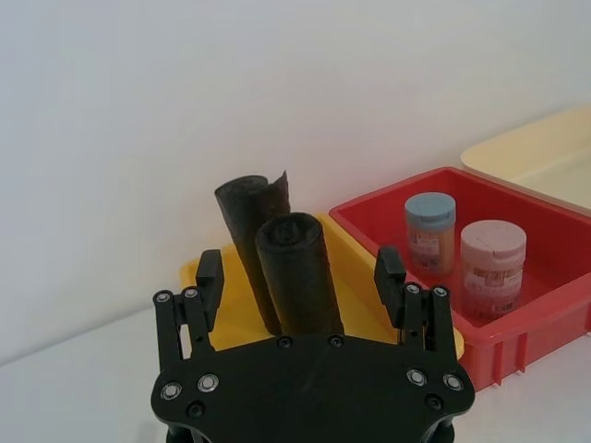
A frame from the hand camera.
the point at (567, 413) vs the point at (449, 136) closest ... the point at (567, 413)
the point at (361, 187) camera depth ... 52cm
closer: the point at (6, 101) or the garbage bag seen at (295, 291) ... the garbage bag seen at (295, 291)
